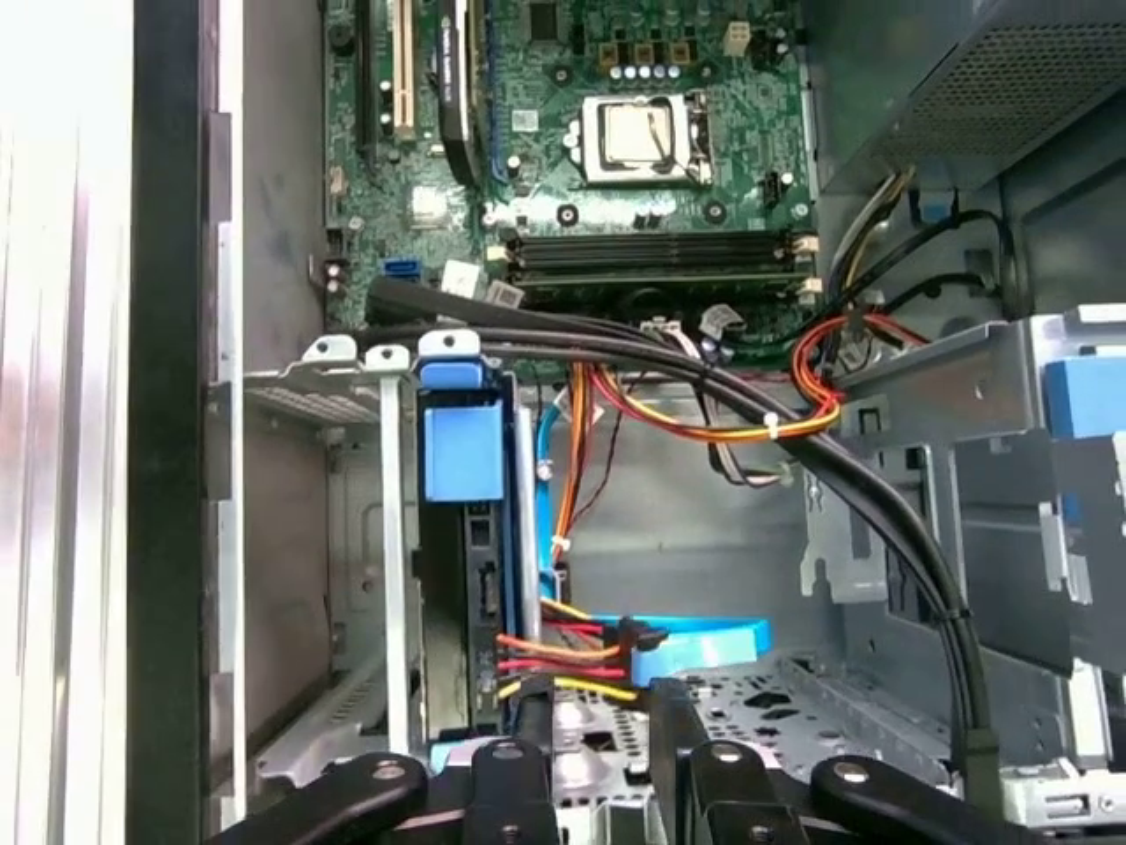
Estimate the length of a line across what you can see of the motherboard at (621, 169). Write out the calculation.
Physical span ≈ 24.4 cm
Opposite edges: (326, 169), (808, 169)
Span in pixels = 808 − 326 = 482 px
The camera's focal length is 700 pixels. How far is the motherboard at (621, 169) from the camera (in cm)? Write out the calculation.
Depth = focal length × physical span ÷ span in pixels = 700 × 24.4 ÷ 482 = 35.4 cm
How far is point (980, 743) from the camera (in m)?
0.183
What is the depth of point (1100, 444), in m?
0.175
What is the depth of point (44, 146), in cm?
36.4
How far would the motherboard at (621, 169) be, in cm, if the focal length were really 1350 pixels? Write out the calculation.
Depth = focal length × physical span ÷ span in pixels = 1350 × 24.4 ÷ 482 = 68.3 cm
